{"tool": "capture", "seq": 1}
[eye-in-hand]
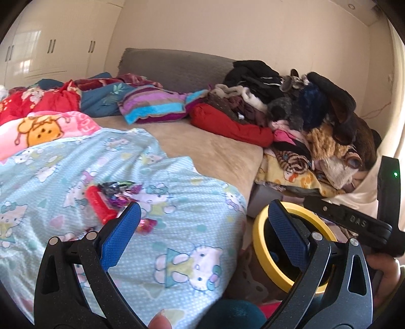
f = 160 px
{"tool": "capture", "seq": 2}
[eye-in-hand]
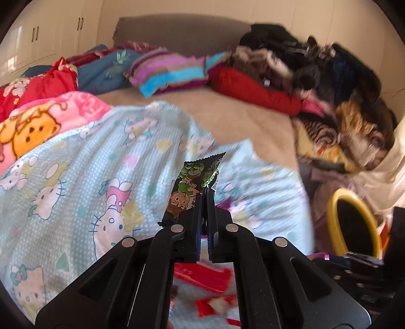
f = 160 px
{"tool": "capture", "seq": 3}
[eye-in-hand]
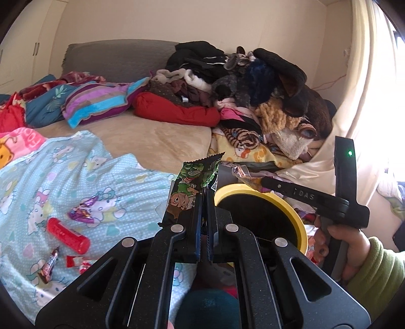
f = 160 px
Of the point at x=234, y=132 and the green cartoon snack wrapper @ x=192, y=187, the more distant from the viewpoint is the point at x=234, y=132.
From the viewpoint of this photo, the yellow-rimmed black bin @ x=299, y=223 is thirty-four centimetres away.
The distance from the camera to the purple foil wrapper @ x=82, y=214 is twenty-two centimetres.
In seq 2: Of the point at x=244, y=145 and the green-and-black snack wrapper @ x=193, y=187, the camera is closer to the green-and-black snack wrapper @ x=193, y=187.
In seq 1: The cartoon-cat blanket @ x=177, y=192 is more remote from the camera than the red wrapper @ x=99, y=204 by thirteen centimetres.
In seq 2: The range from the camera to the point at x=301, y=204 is twenty-six centimetres.
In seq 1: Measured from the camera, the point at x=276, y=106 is eighty-two centimetres away.
